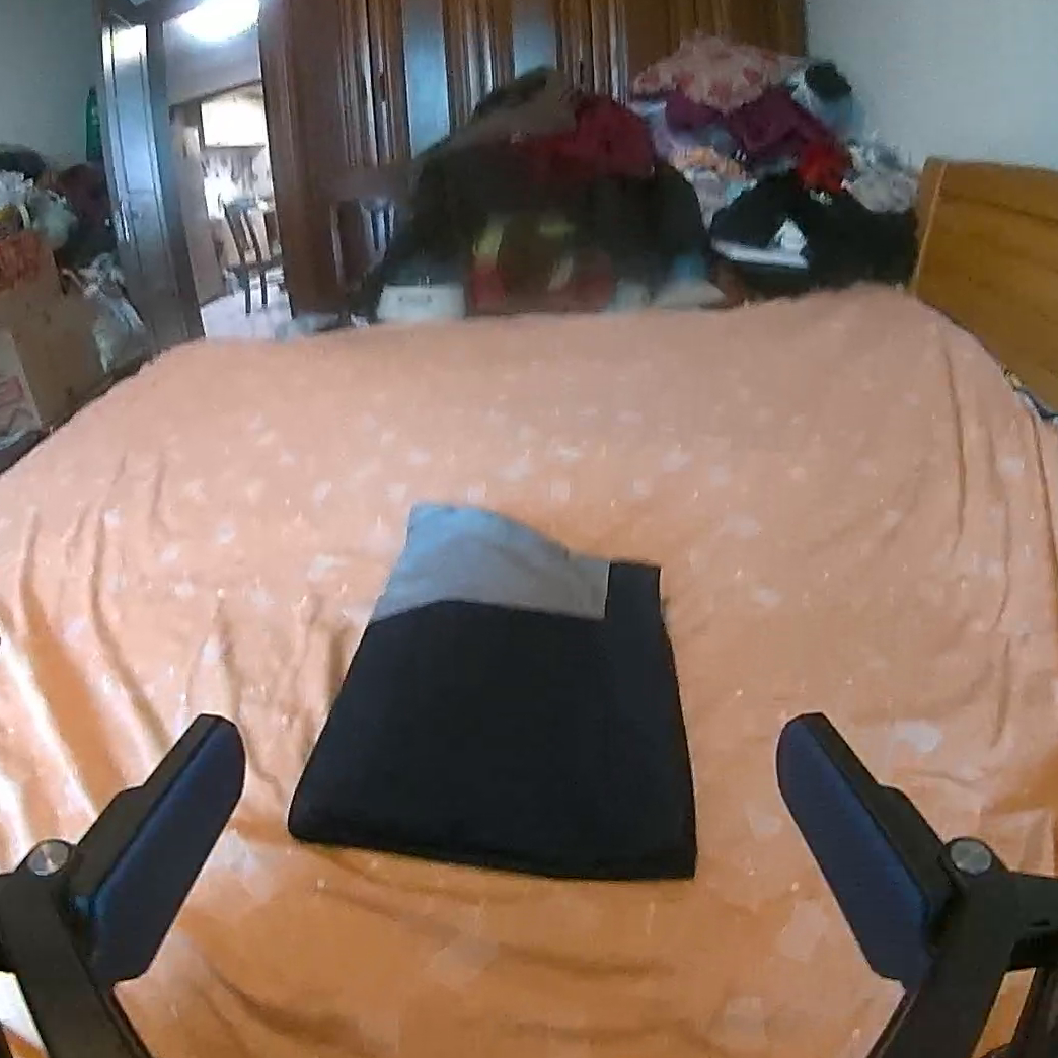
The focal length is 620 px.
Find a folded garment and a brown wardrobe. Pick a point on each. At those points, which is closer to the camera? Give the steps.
Folded garment: at (515, 720), depth ~ 42.7 cm
Brown wardrobe: at (515, 10), depth ~ 156.0 cm
Depths: 42.7 < 156.0
Closer to the camera: folded garment
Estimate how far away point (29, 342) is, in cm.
140.2
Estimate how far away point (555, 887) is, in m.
0.329
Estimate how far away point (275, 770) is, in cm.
41.2
